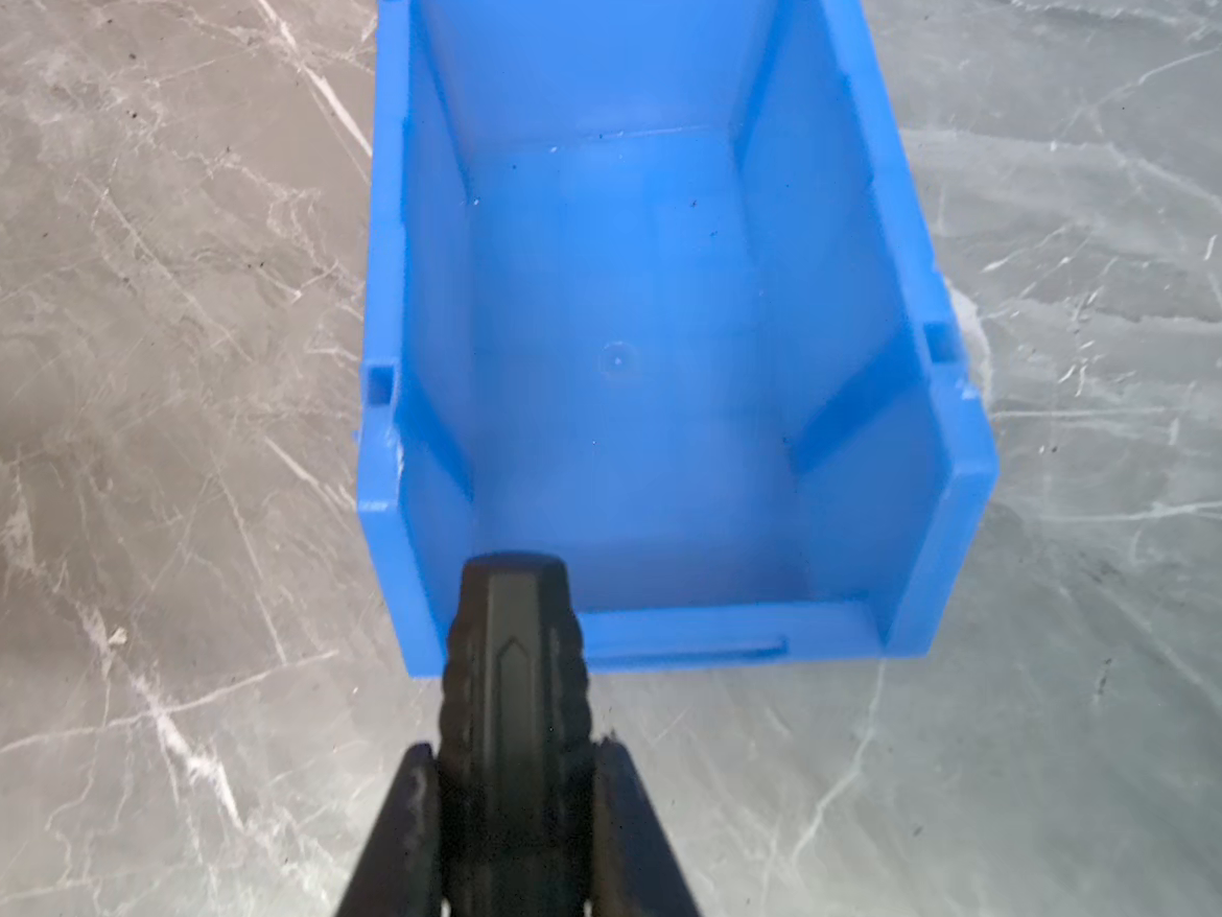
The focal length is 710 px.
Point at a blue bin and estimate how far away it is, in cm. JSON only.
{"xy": [671, 394], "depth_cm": 29.3}
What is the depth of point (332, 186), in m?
0.354
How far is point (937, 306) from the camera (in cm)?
17.9
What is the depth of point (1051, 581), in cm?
25.6
